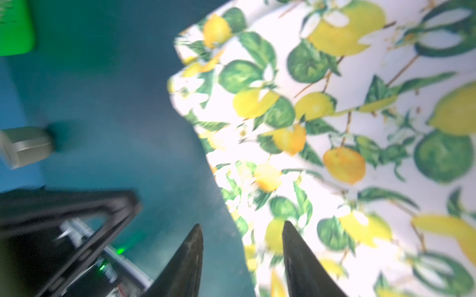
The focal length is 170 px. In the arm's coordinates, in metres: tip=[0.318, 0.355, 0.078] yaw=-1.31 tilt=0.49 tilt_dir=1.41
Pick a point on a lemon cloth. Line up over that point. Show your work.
Lemon cloth: pixel (323, 95)
Where the gripper would land: (263, 187)
Offset right in the image ~ 0.035 m
Offset up in the image ~ 0.070 m
Image right, in the arm's axes = (cos(yaw), sin(yaw)) = (cos(-1.31), sin(-1.31)) = (0.258, -0.966)
Image up, in the arm's axes = (-sin(yaw), cos(yaw)) = (0.966, 0.258)
Move = offset right * image right + offset up * image up = 0.035 * (0.258, -0.966) + 0.070 * (0.966, 0.258) = (0.077, -0.016) m
Target = tip + move = (0.318, 0.355) + (0.077, -0.016) = (0.395, 0.339) m
Distance to move = sqrt(0.077**2 + (-0.016)**2) = 0.079 m
Lined up to begin with (within 0.02 m)? 0.079 >= 0.02, so no
